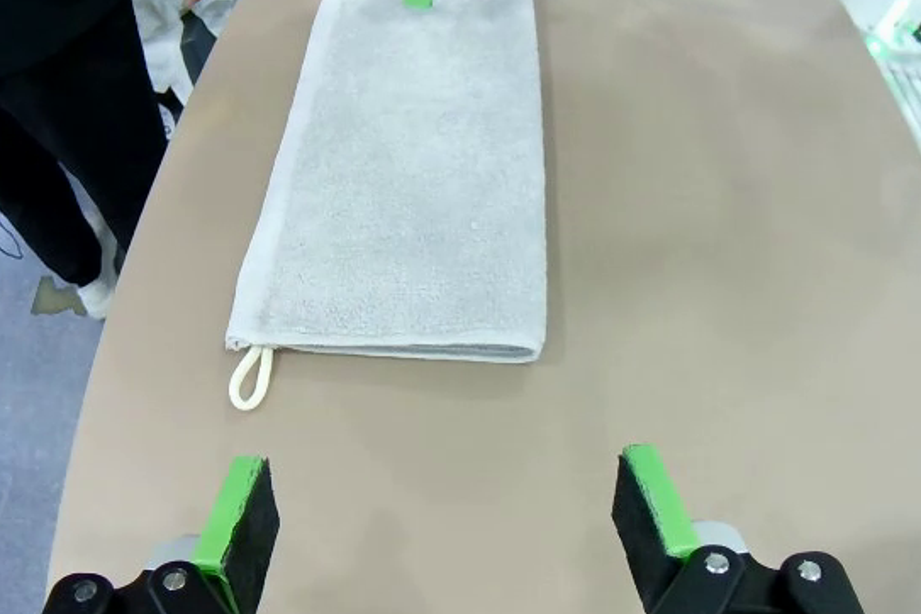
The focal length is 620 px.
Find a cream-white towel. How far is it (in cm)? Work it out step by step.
Pixel: (411, 167)
Endpoints: (268, 186), (544, 177)
Size in the image = √((544 − 268)² + (186 − 177)²) = 276 px
Real size ≈ 17.8 cm
Depth = focal length × real size / size in the image = 620 × 17.8 / 276 = 40.0 cm
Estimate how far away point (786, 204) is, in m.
0.373
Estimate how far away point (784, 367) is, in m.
0.319
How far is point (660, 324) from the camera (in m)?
0.334
